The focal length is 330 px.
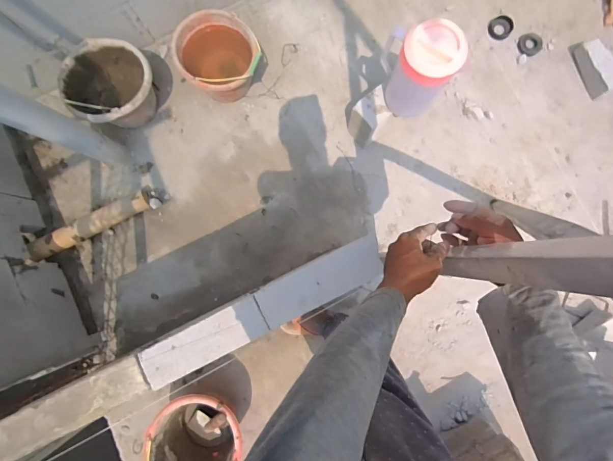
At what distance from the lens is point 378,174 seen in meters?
1.263

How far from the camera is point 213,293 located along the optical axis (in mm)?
1231

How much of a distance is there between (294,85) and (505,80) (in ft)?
2.760

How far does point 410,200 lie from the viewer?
1.253 meters

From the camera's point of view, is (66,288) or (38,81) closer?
(38,81)

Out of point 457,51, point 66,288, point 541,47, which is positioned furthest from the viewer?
point 541,47

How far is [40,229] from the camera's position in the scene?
4.101 ft

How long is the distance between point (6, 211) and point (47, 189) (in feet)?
0.711

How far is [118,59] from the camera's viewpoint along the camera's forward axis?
46.33 inches

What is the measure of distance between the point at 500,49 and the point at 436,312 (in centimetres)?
108.4

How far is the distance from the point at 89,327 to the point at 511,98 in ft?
6.039

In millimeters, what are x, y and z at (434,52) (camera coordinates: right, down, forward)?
(319, -441, 813)

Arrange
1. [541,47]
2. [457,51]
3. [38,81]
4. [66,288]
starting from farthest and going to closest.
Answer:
[541,47] → [66,288] → [38,81] → [457,51]

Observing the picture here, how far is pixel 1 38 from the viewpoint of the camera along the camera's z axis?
1.018 metres

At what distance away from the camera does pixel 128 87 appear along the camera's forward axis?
1.227 m

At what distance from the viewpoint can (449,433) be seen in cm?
115.7

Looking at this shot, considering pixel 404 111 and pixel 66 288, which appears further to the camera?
pixel 66 288

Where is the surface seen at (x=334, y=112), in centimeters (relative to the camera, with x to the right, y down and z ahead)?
(11.2, -46.5, 128.9)

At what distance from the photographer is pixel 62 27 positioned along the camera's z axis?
1111 millimetres

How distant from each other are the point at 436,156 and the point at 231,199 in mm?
810

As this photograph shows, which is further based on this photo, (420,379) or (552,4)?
(552,4)

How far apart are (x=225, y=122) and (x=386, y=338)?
115.7 centimetres

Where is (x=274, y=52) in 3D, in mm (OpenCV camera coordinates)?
(-131, -720, 1326)
